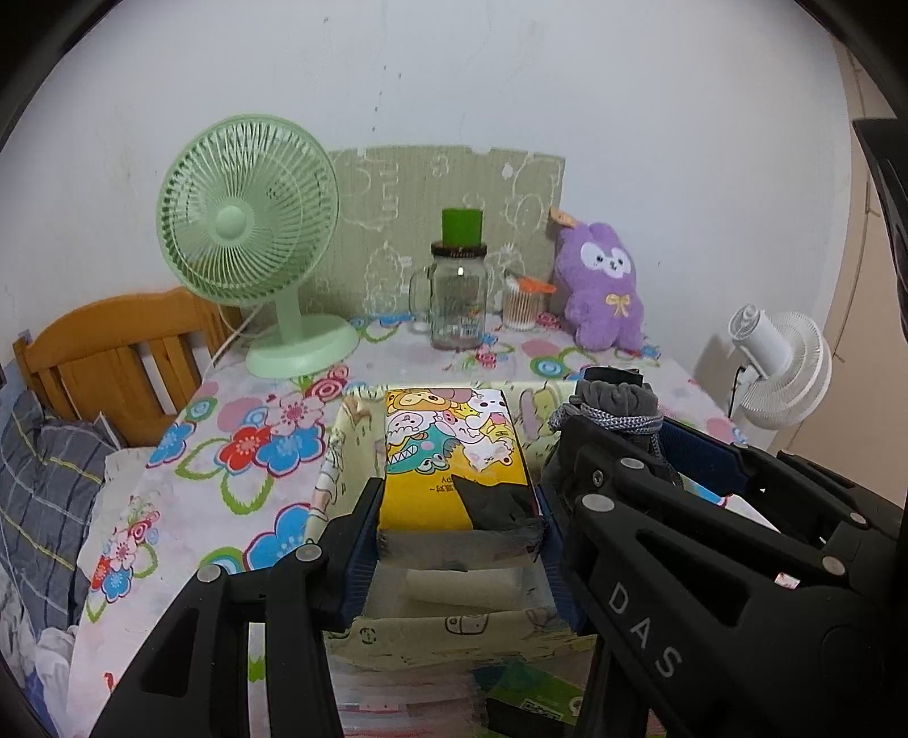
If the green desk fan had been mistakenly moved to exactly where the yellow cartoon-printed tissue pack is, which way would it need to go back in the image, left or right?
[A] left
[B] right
[A] left
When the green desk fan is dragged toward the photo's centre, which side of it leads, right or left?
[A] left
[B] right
[B] right
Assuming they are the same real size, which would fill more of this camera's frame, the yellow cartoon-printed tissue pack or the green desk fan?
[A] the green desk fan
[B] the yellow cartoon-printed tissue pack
[B] the yellow cartoon-printed tissue pack
